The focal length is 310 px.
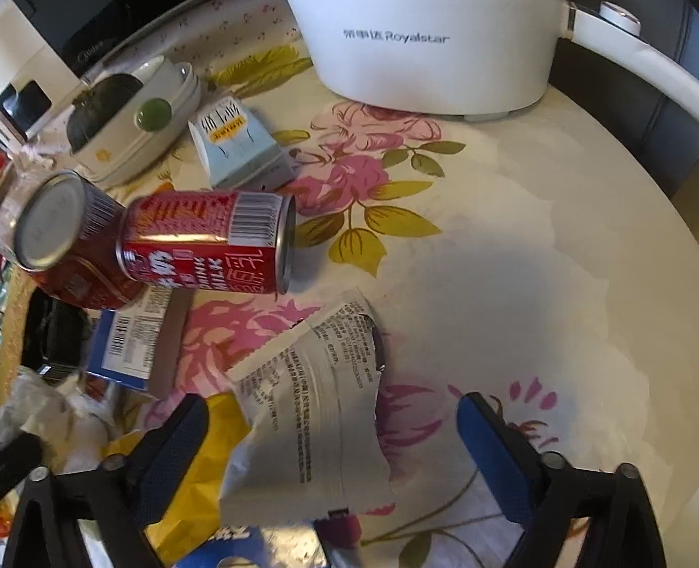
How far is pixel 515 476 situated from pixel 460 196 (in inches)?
5.95

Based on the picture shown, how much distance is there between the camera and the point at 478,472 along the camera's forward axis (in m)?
0.111

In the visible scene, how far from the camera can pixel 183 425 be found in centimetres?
8.1

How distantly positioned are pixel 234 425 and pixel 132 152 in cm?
26.3

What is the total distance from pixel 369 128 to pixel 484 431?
20.8cm

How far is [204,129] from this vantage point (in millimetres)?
197

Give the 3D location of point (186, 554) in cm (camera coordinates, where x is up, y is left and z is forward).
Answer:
(-12.0, 7.2, 8.6)

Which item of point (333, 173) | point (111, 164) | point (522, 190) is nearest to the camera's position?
point (522, 190)

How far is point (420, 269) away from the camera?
158 millimetres

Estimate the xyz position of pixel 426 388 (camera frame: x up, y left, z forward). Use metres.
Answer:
(-0.046, -0.035, 0.133)

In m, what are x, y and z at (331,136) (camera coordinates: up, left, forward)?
(0.111, 0.012, 0.215)

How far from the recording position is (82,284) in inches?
4.70

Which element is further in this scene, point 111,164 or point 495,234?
point 111,164

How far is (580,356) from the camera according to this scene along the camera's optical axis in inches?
4.78

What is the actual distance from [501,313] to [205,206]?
148 millimetres

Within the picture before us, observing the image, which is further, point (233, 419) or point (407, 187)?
point (407, 187)

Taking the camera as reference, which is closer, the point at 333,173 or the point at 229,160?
the point at 229,160

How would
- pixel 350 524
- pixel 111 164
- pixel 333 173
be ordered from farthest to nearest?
pixel 111 164 > pixel 333 173 > pixel 350 524

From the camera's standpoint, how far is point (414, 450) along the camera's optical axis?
0.121m

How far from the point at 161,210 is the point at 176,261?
0.089ft

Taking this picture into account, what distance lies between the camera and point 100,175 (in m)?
0.228

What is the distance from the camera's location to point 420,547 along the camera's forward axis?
0.099 meters

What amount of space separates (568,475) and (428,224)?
140 mm
